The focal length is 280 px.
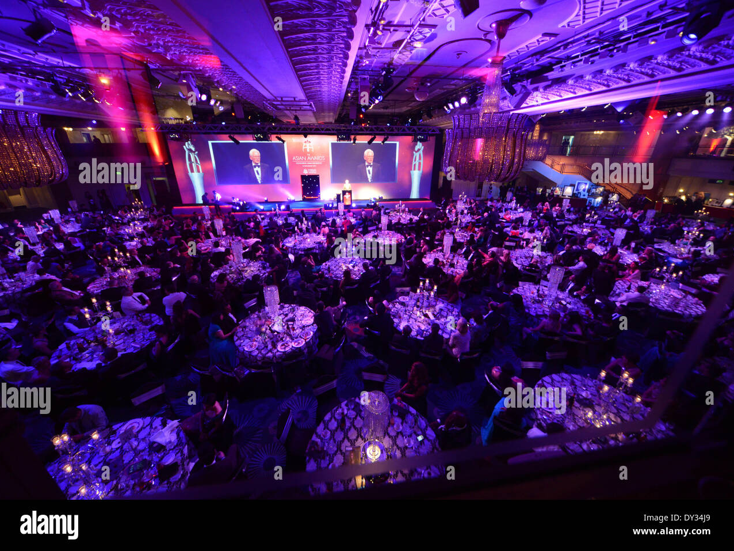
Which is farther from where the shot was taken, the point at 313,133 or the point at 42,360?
the point at 313,133

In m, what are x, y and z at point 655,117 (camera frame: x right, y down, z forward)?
(15.71, -8.63, 15.18)

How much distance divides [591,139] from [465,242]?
1845 centimetres

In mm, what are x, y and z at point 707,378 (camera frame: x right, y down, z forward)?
(4365, 1321, 3581)

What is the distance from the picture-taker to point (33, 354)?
4.72 metres

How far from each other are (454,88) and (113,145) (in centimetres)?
1908

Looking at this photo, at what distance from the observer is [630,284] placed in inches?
259

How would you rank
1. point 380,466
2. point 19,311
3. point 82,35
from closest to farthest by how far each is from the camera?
point 380,466
point 82,35
point 19,311

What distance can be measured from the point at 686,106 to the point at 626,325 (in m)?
13.5

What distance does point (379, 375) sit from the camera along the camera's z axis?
4.10m

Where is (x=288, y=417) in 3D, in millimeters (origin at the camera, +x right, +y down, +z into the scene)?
(-1011, 1815, 3540)

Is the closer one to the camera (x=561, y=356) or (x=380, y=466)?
(x=380, y=466)

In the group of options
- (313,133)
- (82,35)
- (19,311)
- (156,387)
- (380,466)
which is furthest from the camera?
(313,133)

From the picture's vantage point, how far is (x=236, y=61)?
4.02 metres

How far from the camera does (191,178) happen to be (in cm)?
1602

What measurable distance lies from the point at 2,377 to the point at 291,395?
4083 millimetres

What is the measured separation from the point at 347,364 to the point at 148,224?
11.1 metres

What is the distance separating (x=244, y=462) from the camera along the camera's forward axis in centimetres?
330

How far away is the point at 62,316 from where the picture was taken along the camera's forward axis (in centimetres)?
688

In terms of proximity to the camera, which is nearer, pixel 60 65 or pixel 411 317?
pixel 411 317

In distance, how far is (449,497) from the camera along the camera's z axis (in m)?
1.24

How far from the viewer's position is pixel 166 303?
5.69m

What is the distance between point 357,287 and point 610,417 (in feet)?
17.4
